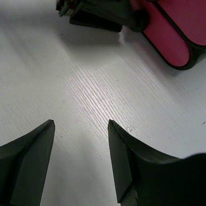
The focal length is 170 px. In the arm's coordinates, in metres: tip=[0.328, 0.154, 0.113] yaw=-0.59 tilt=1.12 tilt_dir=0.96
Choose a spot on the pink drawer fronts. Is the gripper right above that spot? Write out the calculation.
Pink drawer fronts: pixel (182, 30)
Where the gripper would land: (81, 132)
Gap right in the image ≈ 0.122 m
Gap up in the image ≈ 0.119 m
Image right, in the arm's axes = (cos(yaw), sin(yaw)) = (cos(-0.59), sin(-0.59)) = (0.831, -0.556)
Image up, in the arm's axes = (-sin(yaw), cos(yaw)) = (0.556, 0.831)
Move = gap right × image right + gap up × image up = 0.122 × (0.831, -0.556) + 0.119 × (0.556, 0.831) = (0.168, 0.031) m
Target = tip + move = (0.328, 0.154) + (0.168, 0.031) = (0.496, 0.185) m
Length of the move = √(0.168² + 0.031²) = 0.171 m
Lined up (within 0.02 m)? 0.171 ≥ 0.02, so no
